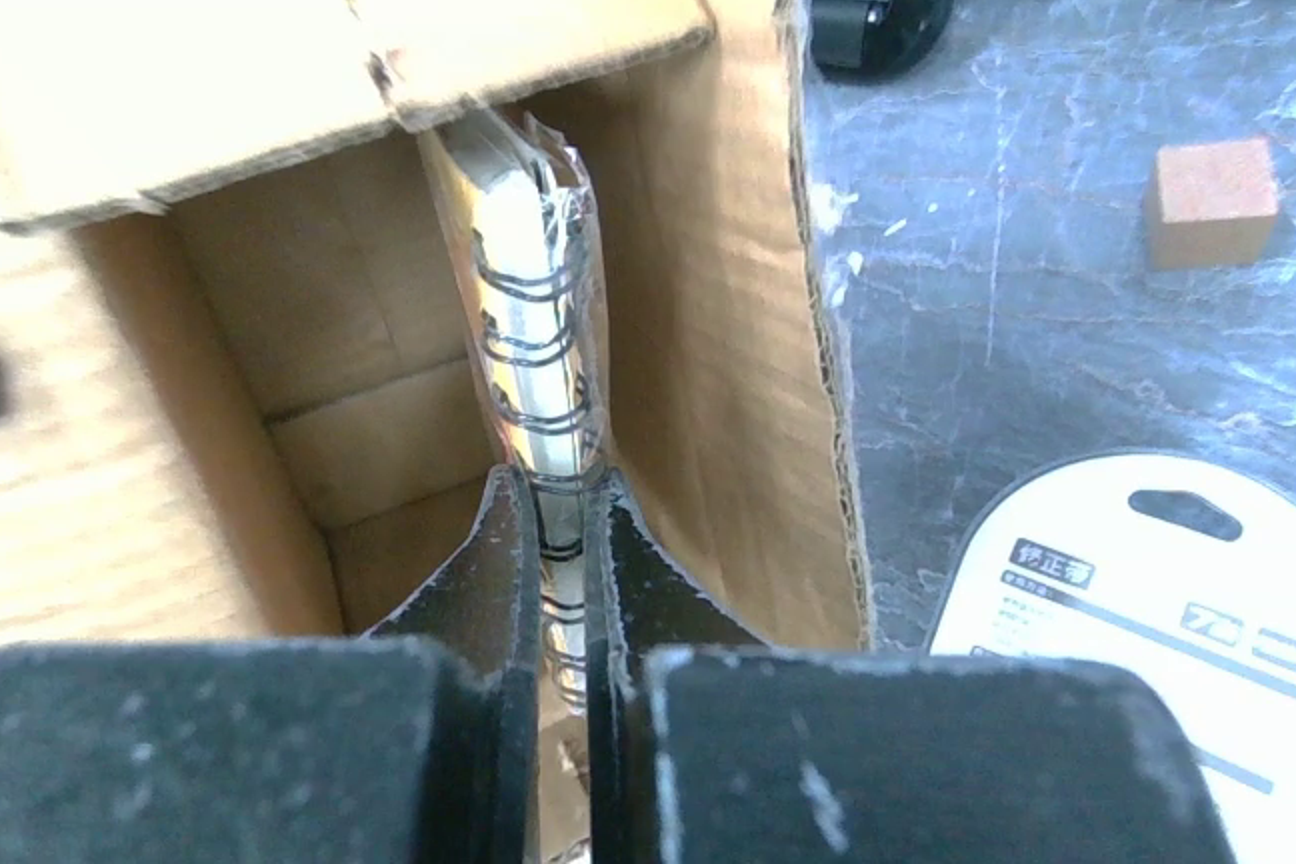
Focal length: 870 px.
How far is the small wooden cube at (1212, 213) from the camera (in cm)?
23.9
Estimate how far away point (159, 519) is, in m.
0.147
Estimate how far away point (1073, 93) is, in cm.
28.0
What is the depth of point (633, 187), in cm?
15.6
